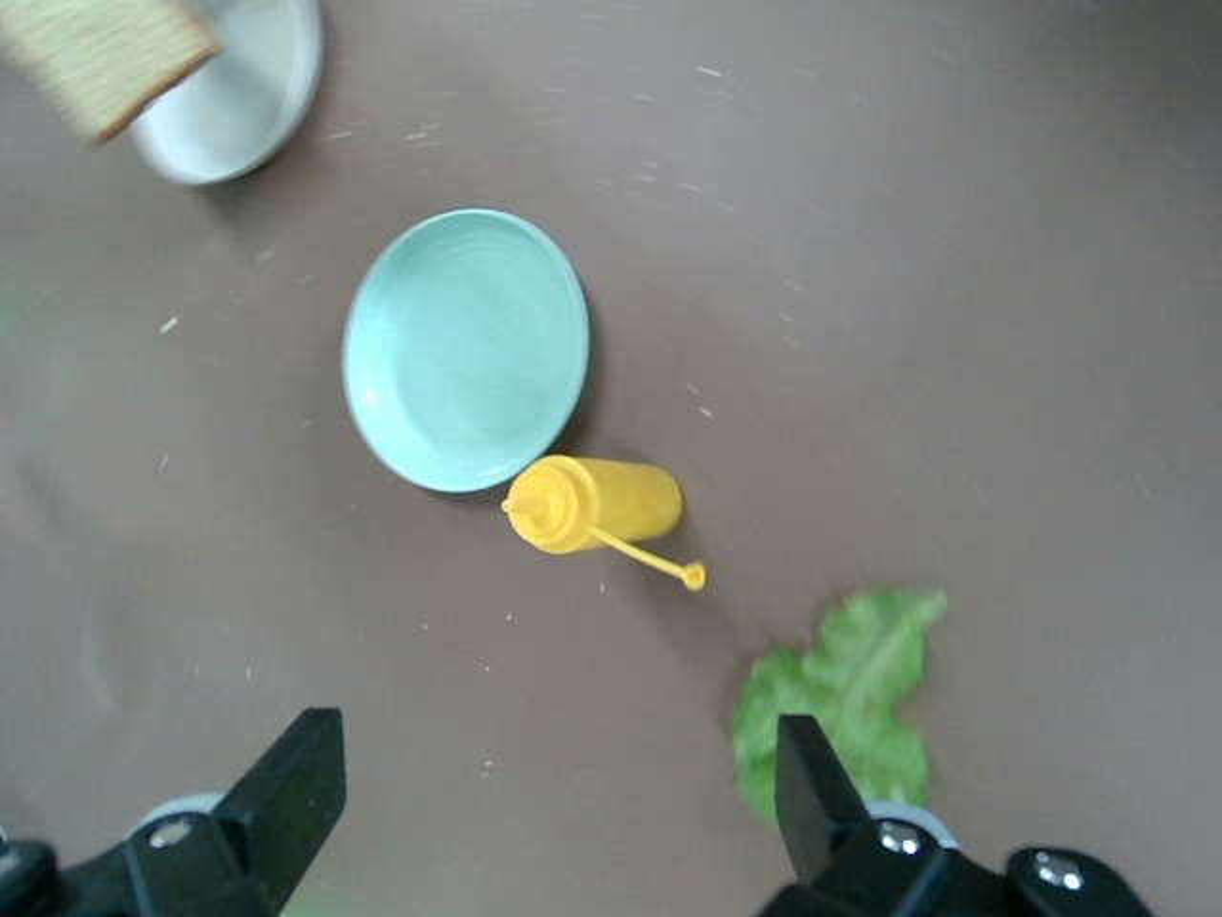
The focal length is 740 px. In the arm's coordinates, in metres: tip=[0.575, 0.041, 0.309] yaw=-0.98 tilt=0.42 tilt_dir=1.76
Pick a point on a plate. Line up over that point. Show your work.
Plate: pixel (468, 323)
Where the gripper would land: (786, 578)
Gap right in the picture ≈ -0.224 m
Gap up in the picture ≈ 0.178 m
Picture right, in the arm's axes = (cos(yaw), sin(yaw)) = (cos(-0.98), sin(-0.98)) = (0.557, -0.830)
Picture up, in the arm's axes = (-sin(yaw), cos(yaw)) = (0.830, 0.557)
Move = gap right × picture right + gap up × picture up = -0.224 × (0.557, -0.830) + 0.178 × (0.830, 0.557) = (0.023, 0.285) m
New position = tip + move = (0.575, 0.041) + (0.023, 0.285) = (0.598, 0.326) m
Length of the move = √(0.023² + 0.285²) = 0.286 m
Lined up already (within 0.02 m)? 0.286 ≥ 0.02, so no
